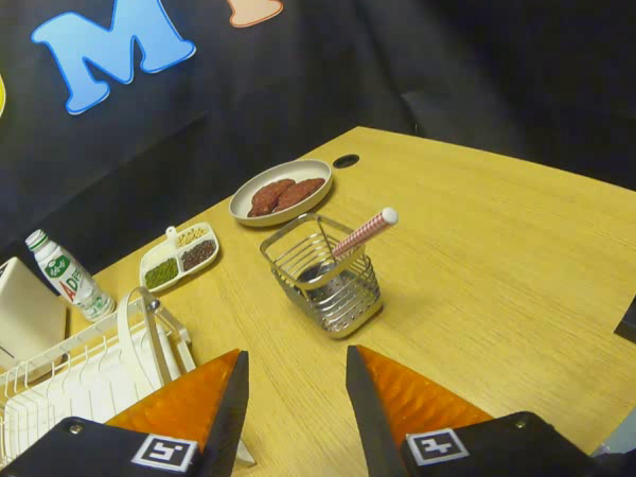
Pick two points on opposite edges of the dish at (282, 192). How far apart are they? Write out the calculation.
Physical span ≈ 20.3 cm
Edge pixels: (234, 217), (331, 168)
Span in the image = √((331 − 234)² + (217 − 168)²) = 109 px
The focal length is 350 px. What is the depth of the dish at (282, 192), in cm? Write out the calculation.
Depth = focal length × physical span / span in the image = 350 × 20.3 / 109 = 65.2 cm
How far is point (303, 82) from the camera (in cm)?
90.1
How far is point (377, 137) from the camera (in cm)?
74.3
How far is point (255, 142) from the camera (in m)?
0.887
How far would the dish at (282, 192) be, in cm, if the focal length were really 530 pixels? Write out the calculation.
Depth = focal length × physical span / span in the image = 530 × 20.3 / 109 = 98.7 cm
